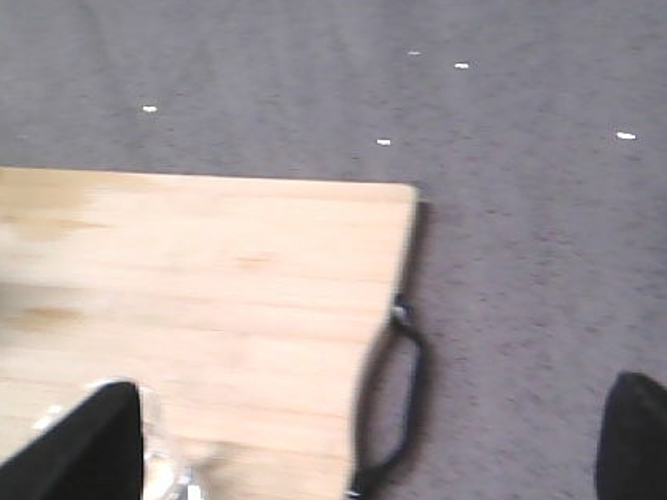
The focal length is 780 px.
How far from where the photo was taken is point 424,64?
1.864 feet

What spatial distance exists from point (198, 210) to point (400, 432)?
188mm

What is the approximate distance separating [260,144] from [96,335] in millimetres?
182

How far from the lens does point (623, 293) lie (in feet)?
1.269

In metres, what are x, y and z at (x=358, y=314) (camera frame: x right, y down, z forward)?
(0.013, 0.032, 0.384)

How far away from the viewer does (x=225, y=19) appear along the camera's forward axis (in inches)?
26.14

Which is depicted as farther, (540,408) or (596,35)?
(596,35)

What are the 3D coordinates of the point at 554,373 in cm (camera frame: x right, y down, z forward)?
(10.3, 5.8, 36.1)

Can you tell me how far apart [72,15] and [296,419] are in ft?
1.680

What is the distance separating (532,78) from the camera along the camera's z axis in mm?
533

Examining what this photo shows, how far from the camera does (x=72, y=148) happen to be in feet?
1.837

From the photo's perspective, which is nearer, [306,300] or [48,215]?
[306,300]

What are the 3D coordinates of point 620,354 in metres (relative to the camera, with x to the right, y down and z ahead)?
(0.135, 0.049, 0.362)

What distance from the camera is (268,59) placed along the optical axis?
608 millimetres

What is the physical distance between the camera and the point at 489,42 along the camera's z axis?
1.887 ft

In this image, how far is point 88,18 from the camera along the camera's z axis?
2.314ft

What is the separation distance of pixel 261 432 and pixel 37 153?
31.6 cm

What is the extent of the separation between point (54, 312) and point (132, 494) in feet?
1.089

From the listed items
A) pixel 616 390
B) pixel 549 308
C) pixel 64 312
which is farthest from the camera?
pixel 64 312

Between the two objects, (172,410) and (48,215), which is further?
(48,215)

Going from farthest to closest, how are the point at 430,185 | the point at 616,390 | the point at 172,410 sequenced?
the point at 430,185
the point at 172,410
the point at 616,390

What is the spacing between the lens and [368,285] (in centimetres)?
39.7
